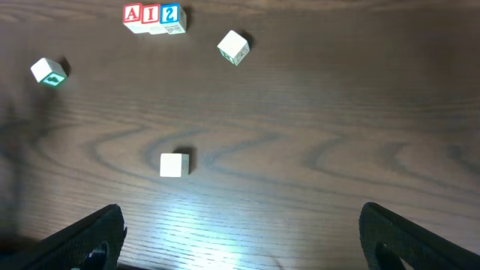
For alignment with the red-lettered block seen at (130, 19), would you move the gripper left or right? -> Left.
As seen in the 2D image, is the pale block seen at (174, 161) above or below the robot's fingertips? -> Above.
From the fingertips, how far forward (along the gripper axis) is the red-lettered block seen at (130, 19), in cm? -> 32.2 centimetres.
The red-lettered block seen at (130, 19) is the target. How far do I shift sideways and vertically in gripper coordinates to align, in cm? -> Left: 16.1 centimetres, up: 7.6 centimetres.
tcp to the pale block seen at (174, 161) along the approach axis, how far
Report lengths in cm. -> 20.3 centimetres.
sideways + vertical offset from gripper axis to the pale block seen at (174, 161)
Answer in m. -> Left: 0.085 metres, down: 0.094 metres.
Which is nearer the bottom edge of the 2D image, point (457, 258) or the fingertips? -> Point (457, 258).
